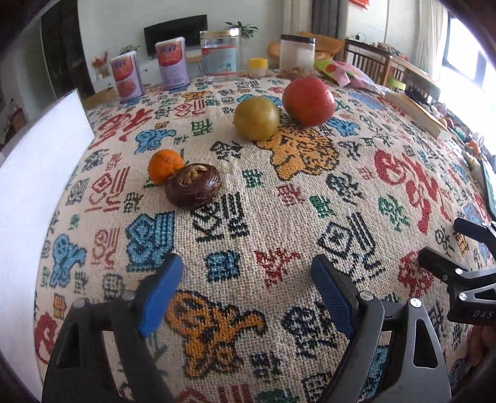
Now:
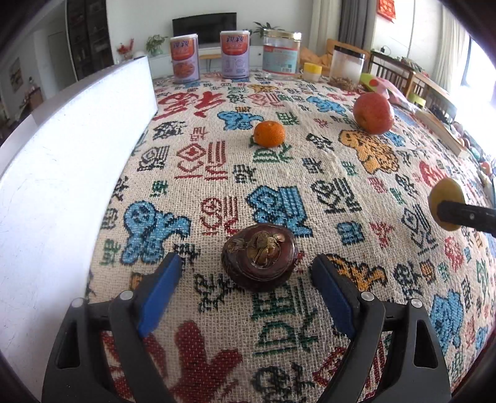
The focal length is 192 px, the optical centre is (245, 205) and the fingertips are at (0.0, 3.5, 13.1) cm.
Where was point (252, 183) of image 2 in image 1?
[136, 211]
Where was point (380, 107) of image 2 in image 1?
[310, 93]
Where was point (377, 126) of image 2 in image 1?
[310, 116]
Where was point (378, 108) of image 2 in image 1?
[308, 94]
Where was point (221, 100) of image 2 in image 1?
[148, 118]
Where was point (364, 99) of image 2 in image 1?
[292, 87]
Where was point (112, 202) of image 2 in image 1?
[48, 235]
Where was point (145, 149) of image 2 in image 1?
[74, 183]
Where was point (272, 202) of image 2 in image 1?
[146, 232]
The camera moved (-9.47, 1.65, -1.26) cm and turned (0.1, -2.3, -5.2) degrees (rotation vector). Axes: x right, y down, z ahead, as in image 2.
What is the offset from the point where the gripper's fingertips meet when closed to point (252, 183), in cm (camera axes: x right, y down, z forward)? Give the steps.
Match in image 1: (136, 211)
Lens distortion: too large to triangulate
Depth by eye ≈ 16.2 cm
Right of the camera = (x − centre x) × depth / focal length = (252 − 245) × 16.2 / 192 = 0.6 cm
Down from the camera = (y − centre y) × depth / focal length = (183 − 205) × 16.2 / 192 = -1.9 cm
From the fingertips = (right, down, depth) − fingertips = (0.6, -1.9, 16.2) − (0.0, 3.5, 13.1) = (0.6, -5.4, 3.1) cm
Would closing now pinch that exact spot? no
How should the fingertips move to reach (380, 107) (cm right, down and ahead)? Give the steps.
Match in image 1: (310, 93)
Lens distortion: too large to triangulate
Depth by eye ≈ 19.0 cm
Right of the camera ≈ 18.6 cm
Down from the camera ≈ -13.5 cm
From the fingertips = (right, down, depth) − fingertips = (18.6, -13.5, 19.0) − (0.0, 3.5, 13.1) = (18.6, -17.0, 5.9) cm
Would closing now pinch that exact spot? no
